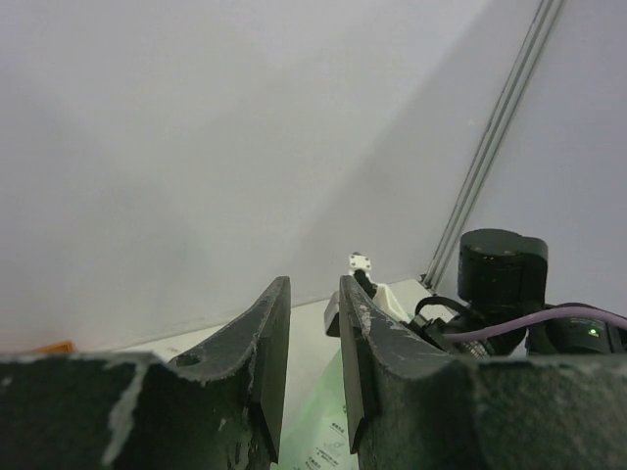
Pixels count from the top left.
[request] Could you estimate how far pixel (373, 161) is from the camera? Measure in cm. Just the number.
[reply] 76.3
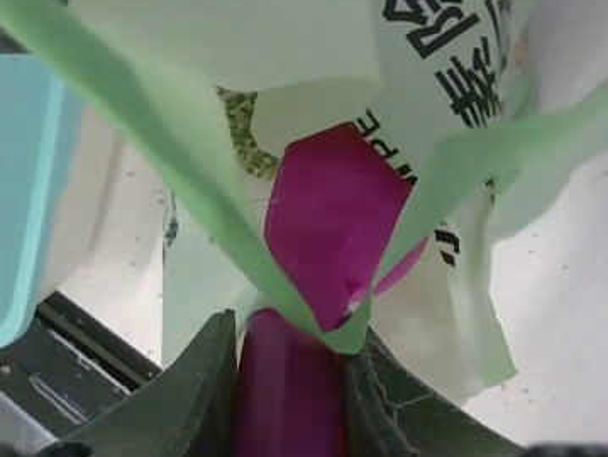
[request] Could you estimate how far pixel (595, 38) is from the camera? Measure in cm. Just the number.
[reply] 32.2
